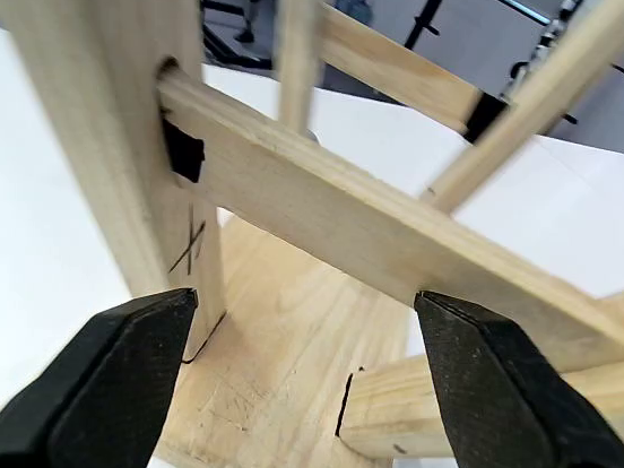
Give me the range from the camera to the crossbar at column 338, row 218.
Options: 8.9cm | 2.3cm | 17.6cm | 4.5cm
8.9cm
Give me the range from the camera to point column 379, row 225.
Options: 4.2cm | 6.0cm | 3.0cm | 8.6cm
8.6cm
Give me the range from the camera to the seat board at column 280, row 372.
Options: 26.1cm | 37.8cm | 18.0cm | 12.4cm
18.0cm
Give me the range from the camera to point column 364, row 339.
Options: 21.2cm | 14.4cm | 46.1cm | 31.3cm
21.2cm
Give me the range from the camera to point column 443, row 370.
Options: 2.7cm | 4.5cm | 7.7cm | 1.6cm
7.7cm
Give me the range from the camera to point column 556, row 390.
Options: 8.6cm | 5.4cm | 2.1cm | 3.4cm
5.4cm
